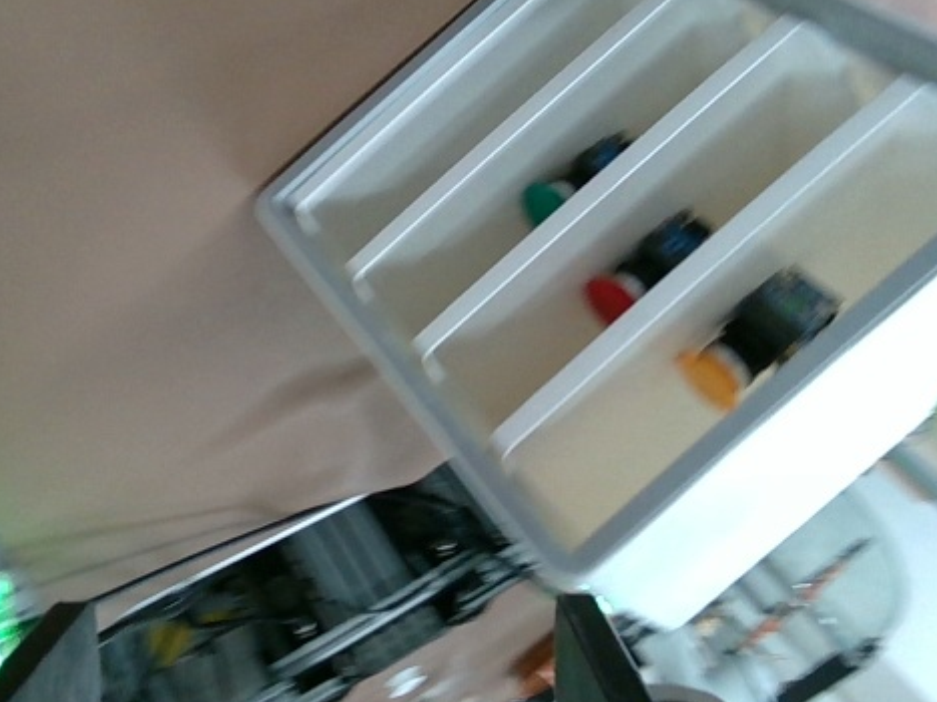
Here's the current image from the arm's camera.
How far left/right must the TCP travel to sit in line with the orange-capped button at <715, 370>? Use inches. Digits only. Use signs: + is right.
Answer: 7.2
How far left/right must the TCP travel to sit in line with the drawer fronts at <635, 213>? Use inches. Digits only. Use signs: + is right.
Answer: 5.7
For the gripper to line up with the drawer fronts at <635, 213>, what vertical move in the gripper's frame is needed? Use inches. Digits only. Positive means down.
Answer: -3.8
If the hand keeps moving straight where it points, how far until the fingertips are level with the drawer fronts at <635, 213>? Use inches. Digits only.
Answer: 10.2
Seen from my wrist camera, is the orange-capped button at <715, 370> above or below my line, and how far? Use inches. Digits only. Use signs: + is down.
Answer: -0.7
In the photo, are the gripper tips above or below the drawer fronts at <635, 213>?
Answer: below
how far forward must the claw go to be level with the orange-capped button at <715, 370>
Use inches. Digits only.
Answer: 9.4
